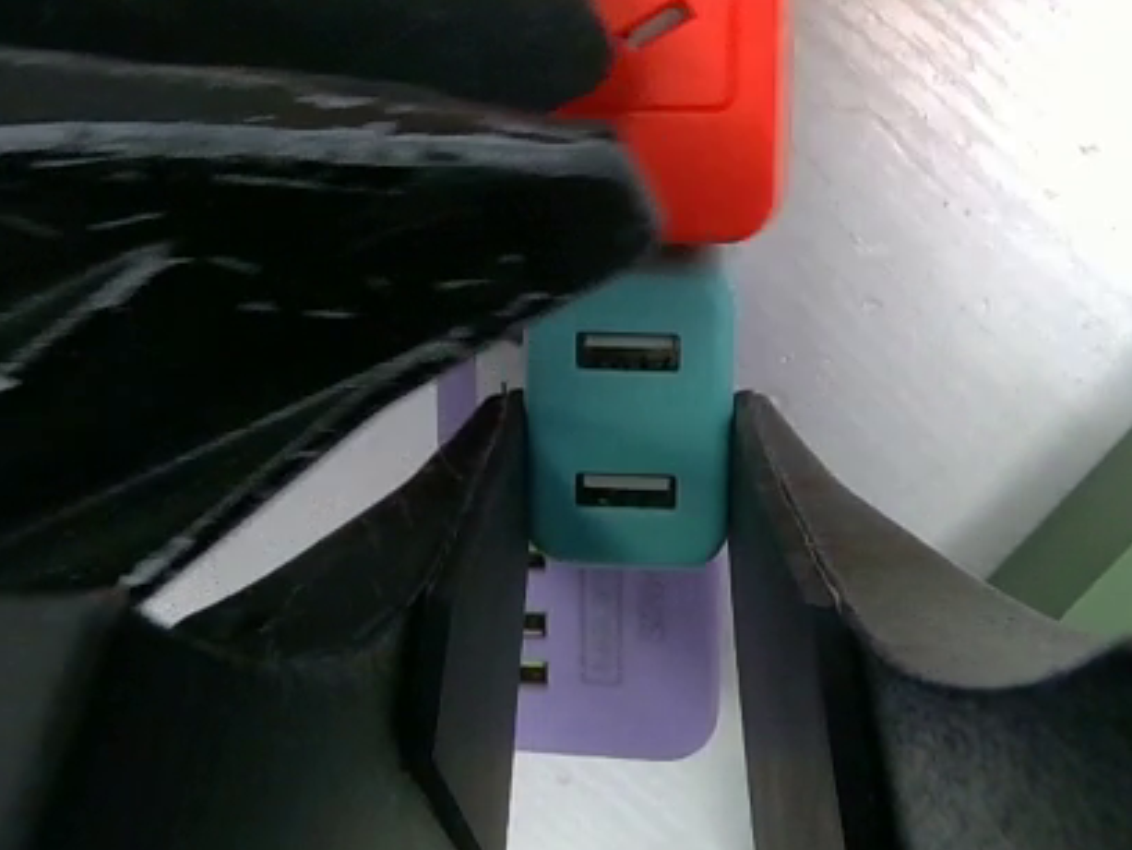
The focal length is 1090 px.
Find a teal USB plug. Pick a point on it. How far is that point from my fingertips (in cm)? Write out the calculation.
Where the fingertips would meet: pixel (629, 423), depth ≈ 14.9 cm
Teal USB plug: pixel (632, 364), depth ≈ 13.3 cm
Forward = object depth - fingertip depth = 13.3 - 14.9 = -1.6 cm
Right of the fingertips ≈ 0.1 cm
Down from the fingertips ≈ -0.9 cm
Total distance = √(forward² + right² + down²) = √((-1.6)² + 0.1² + (-0.9)²) = 1.8 cm
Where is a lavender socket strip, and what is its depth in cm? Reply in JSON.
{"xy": [632, 635], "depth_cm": 17.4}
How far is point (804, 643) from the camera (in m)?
0.083
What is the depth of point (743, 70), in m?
0.112
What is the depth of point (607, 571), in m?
0.171
